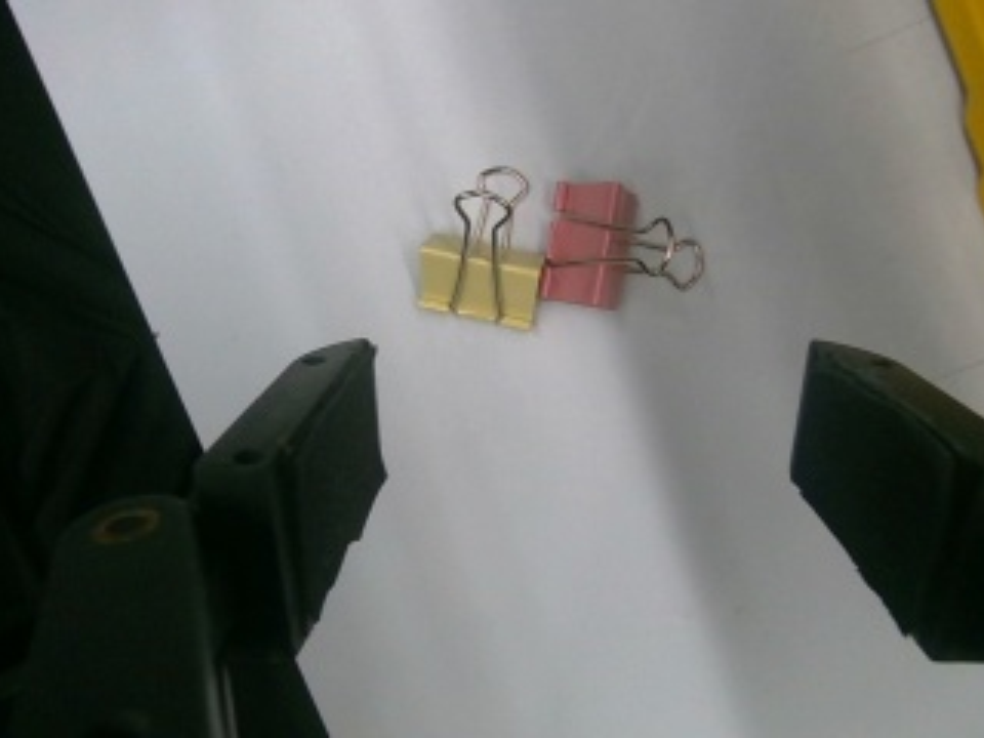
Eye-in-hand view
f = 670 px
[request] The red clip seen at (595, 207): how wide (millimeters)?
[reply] 27
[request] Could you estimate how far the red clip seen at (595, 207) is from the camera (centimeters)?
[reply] 22.6
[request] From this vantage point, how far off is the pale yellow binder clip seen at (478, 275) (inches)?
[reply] 9.0
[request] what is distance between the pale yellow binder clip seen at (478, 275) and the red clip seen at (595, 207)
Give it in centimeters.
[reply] 4.6
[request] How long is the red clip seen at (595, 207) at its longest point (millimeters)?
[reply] 40
